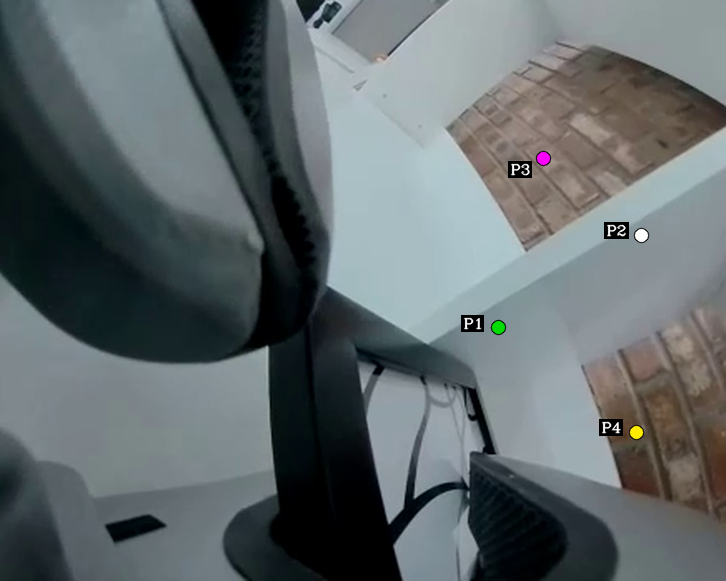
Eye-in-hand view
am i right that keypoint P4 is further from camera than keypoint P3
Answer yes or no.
No
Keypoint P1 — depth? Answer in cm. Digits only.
11.3
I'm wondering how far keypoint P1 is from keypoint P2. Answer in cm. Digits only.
7.7
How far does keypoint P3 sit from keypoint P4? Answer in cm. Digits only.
54.2
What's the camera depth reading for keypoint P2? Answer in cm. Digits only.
5.8
